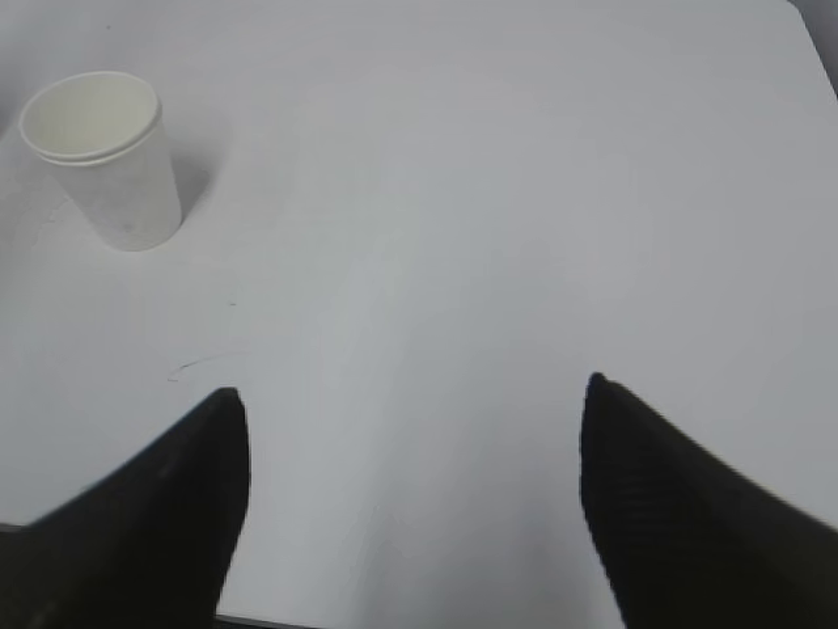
Operator: Is the breadth of the cup at pixel <108, 157> smaller than 6.8 inches?
Robot: Yes.
Operator: The cup at pixel <108, 157> is how far from the camera? Write numbers in words.
Robot: Fourteen inches.
